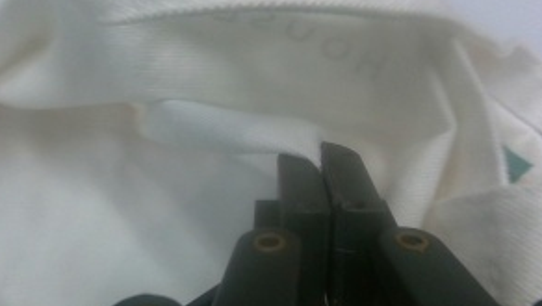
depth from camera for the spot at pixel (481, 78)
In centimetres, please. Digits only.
17.6
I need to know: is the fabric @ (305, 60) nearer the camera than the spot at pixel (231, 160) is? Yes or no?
yes
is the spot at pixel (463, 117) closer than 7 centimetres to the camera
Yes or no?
no
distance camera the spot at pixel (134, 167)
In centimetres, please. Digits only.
17.2
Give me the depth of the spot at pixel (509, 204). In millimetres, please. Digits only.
132
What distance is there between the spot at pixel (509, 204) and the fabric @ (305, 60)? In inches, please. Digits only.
3.3
